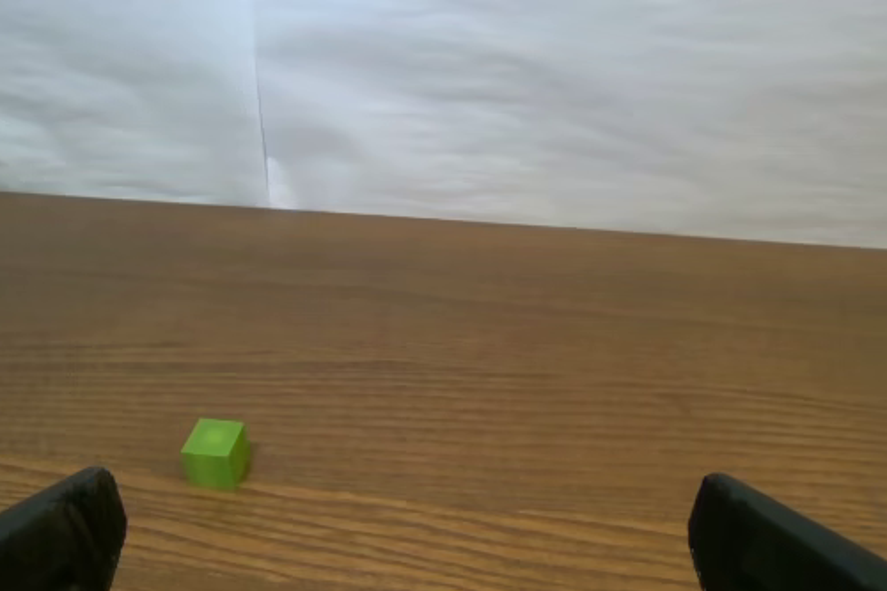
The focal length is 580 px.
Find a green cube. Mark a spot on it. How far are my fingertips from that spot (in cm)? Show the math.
Where the fingertips would meet: pixel (405, 504), depth ≈ 9.9 cm
Green cube: pixel (215, 451), depth ≈ 30.8 cm
Ahead = object depth - fingertip depth = 30.8 - 9.9 = 20.9 cm
Right of the fingertips ≈ -10.0 cm
Down from the fingertips ≈ 3.6 cm
Straight-line distance = √(ahead² + right² + down²) = √(20.9² + (-10.0)² + 3.6²) = 23.4 cm
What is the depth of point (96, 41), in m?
0.585
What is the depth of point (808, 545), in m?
0.074
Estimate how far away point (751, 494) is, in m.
0.088
